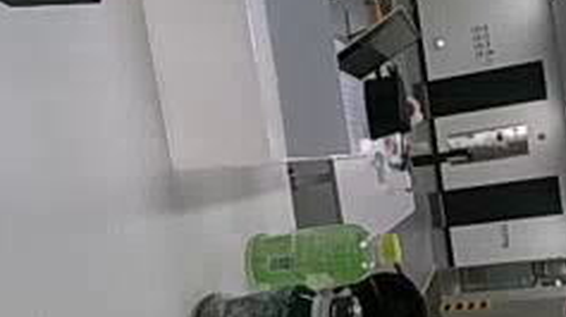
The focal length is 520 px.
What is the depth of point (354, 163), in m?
1.465
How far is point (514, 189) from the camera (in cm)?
749.1
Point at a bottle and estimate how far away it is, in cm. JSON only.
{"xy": [318, 258], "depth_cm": 51.5}
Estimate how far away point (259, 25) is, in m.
0.634
